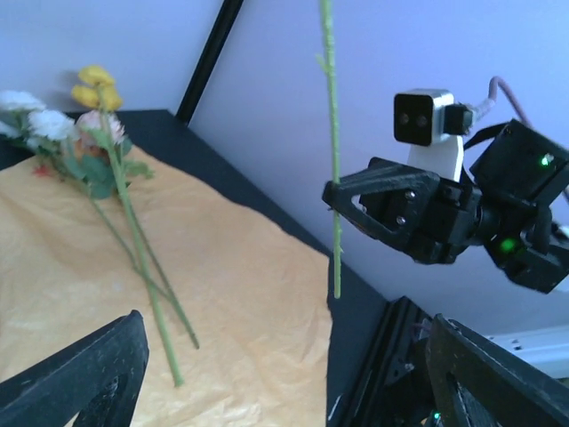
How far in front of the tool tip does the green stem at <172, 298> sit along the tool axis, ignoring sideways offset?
Looks like 0.306 m.
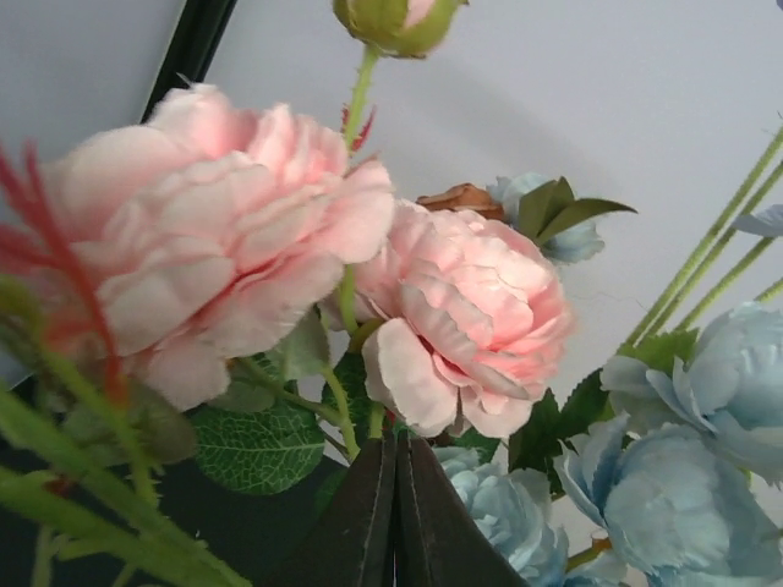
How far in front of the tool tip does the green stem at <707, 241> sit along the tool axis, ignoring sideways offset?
Looks like 0.119 m.
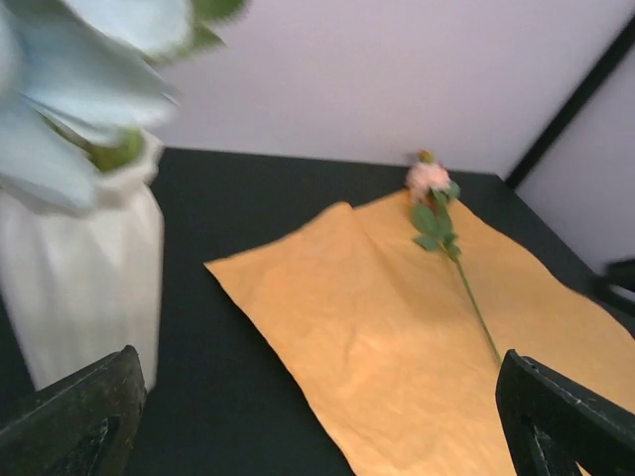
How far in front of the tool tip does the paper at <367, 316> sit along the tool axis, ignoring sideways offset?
Looks like 0.297 m.
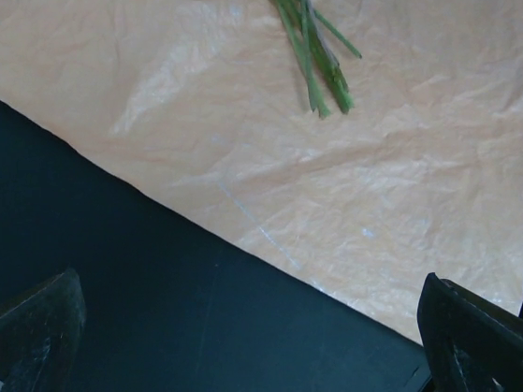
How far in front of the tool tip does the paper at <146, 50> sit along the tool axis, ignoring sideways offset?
Looks like 0.275 m.
